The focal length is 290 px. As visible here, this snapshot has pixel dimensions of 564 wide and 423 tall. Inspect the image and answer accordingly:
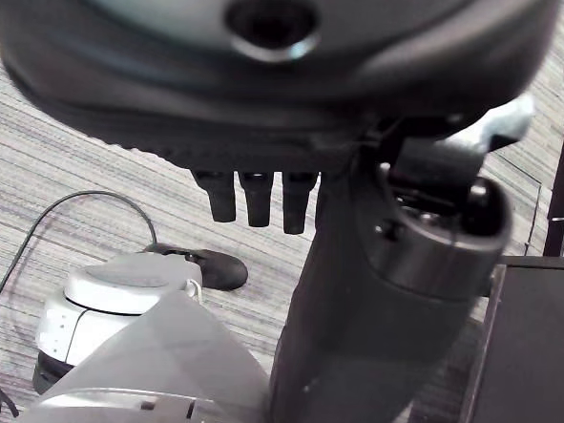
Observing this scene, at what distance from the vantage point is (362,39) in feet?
0.133

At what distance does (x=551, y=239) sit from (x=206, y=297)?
3.261 feet

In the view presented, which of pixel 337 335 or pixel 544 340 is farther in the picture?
pixel 544 340

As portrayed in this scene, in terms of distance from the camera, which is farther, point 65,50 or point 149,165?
point 149,165

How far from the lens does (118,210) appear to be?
56.2 centimetres

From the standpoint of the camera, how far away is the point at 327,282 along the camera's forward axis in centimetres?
7.1

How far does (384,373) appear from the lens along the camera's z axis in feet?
0.234

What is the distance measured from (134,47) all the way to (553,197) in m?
1.227

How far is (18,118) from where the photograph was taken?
533mm

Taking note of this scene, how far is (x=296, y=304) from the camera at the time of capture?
0.308 ft

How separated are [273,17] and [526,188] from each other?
43.80 inches

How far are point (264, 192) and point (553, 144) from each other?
1.204 m

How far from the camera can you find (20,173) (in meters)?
0.524

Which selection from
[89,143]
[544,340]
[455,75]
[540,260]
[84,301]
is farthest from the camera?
[89,143]

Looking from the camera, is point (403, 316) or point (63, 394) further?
point (63, 394)

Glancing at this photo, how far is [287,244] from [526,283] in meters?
0.427

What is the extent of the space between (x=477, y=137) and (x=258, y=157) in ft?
0.141

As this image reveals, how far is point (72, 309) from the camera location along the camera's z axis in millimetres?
198

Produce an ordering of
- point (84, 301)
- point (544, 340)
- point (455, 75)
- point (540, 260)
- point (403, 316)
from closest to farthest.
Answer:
point (455, 75) → point (403, 316) → point (84, 301) → point (544, 340) → point (540, 260)

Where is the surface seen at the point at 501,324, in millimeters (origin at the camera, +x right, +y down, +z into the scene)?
(331, 170, 411)

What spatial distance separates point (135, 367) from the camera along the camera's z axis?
0.345 ft

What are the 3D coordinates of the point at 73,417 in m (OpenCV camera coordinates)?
(-0.055, 0.055, 0.074)

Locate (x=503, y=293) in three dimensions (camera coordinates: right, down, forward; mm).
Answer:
(345, 128, 427)
